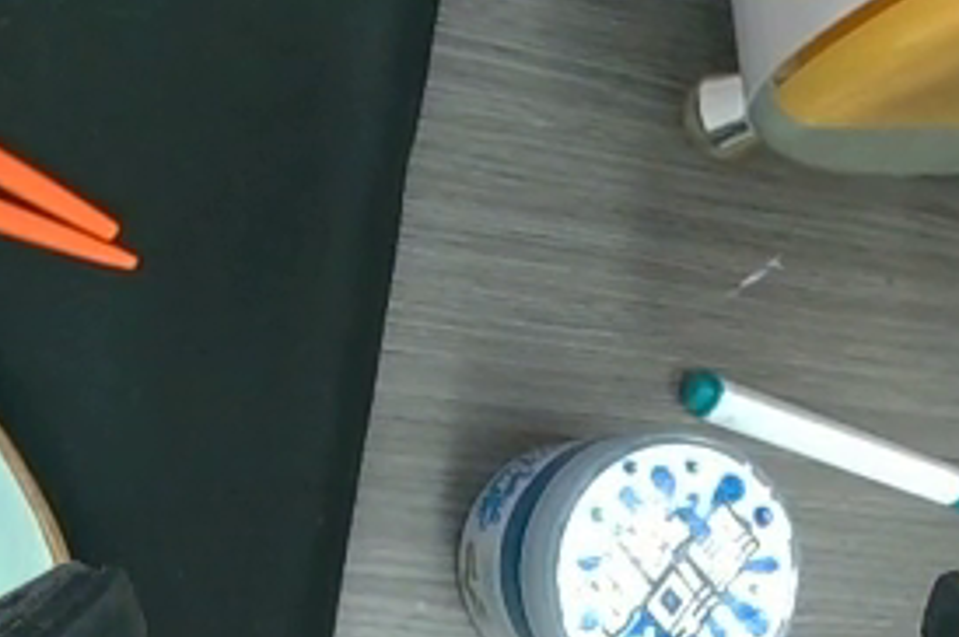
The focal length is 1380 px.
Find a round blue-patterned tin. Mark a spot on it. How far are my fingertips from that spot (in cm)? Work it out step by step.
Where the fingertips would meet: at (528, 599), depth ≈ 14.9 cm
Round blue-patterned tin: at (621, 565), depth ≈ 30.6 cm
Ahead = object depth - fingertip depth = 30.6 - 14.9 = 15.7 cm
Right of the fingertips ≈ 1.7 cm
Down from the fingertips ≈ 1.2 cm
Total distance = √(ahead² + right² + down²) = √(15.7² + 1.7² + 1.2²) = 15.8 cm
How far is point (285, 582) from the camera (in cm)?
33.8
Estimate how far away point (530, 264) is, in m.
0.376
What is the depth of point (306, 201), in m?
0.347
